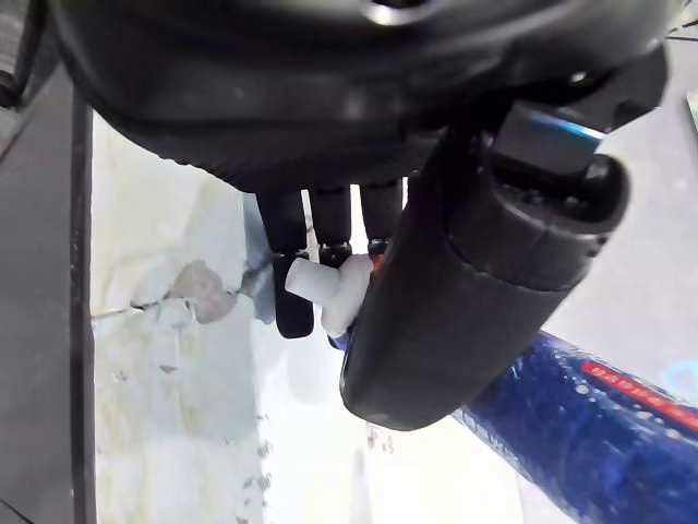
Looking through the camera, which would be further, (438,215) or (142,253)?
(142,253)

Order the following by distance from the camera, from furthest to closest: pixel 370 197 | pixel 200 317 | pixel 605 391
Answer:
pixel 200 317 → pixel 370 197 → pixel 605 391

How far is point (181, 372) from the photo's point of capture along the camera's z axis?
160 millimetres

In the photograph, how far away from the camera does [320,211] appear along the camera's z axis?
0.450 feet

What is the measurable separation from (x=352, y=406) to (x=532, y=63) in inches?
3.41

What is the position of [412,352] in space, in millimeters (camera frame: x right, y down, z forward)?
(10, 16, 70)

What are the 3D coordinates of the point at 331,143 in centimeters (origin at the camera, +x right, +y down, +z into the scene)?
(-0.6, -2.4, 6.0)

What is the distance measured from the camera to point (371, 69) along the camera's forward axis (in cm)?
4.6

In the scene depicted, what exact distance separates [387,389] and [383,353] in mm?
13

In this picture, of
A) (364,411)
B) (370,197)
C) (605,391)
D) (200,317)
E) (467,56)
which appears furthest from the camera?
(200,317)

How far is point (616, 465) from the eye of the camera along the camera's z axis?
6.1 cm

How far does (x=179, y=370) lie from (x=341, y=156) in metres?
0.141

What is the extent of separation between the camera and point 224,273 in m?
0.166

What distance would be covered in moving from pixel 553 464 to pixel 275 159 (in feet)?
0.289

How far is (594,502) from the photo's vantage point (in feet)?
0.207

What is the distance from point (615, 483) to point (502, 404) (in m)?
0.026

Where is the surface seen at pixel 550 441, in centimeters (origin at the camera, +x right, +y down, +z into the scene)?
(4.0, 3.6, 7.2)

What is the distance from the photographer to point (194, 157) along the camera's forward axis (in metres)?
0.065

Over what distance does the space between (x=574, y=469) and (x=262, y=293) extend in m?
0.144

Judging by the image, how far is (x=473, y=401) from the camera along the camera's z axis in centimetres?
8.7

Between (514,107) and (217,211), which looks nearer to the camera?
(514,107)

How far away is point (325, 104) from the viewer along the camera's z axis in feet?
0.172

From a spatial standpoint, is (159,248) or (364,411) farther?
(159,248)
